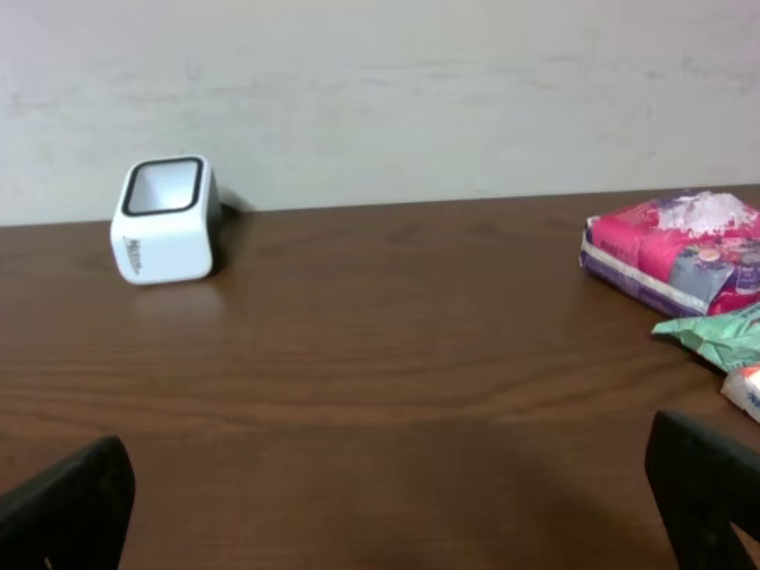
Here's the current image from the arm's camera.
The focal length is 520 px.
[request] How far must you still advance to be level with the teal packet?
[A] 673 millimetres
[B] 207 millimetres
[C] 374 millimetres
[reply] [B] 207 millimetres
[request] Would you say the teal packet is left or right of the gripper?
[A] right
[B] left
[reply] [A] right
